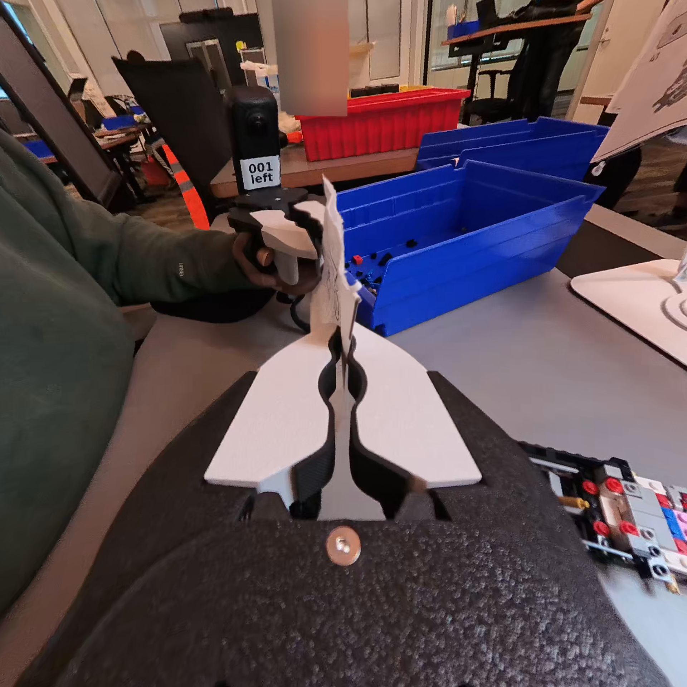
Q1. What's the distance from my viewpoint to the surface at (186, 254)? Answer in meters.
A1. 0.364

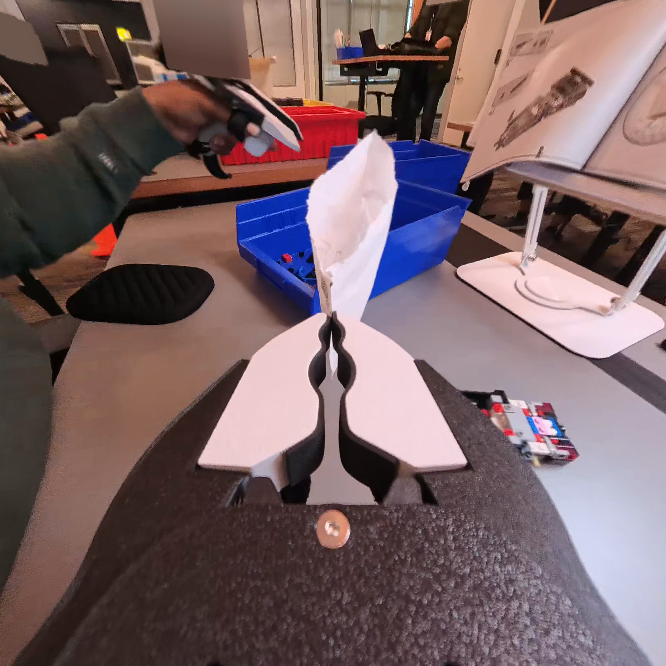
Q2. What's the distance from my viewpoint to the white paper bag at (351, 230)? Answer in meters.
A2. 0.137

